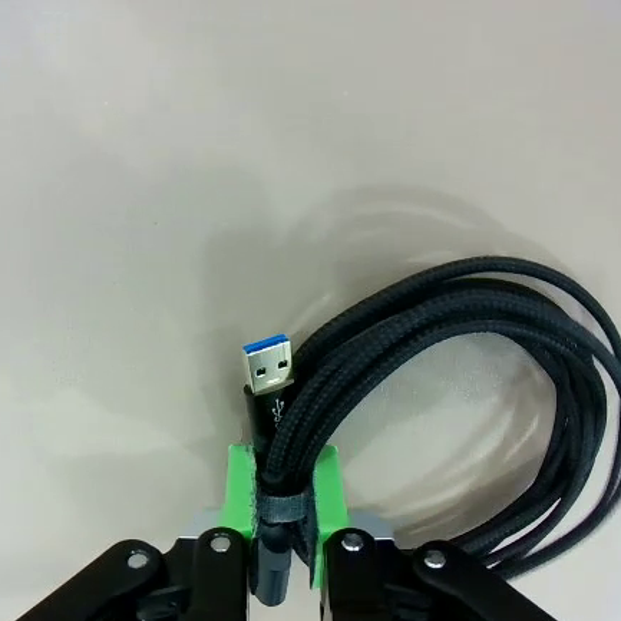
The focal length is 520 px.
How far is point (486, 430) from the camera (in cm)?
16.4
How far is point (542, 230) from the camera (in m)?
0.136
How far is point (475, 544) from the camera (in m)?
0.167
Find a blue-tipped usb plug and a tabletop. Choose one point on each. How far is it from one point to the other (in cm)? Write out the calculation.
Blue-tipped usb plug: pixel (268, 367), depth ≈ 12.8 cm
Tabletop: pixel (17, 214), depth ≈ 12.8 cm
Gap across the image ≈ 8.1 cm
Depth gap = 12.8 − 12.8 = 0.0 cm
Straight-line distance = √(gap across the image² + depth gap²) = √(8.1² + 0.0²) = 8.1 cm
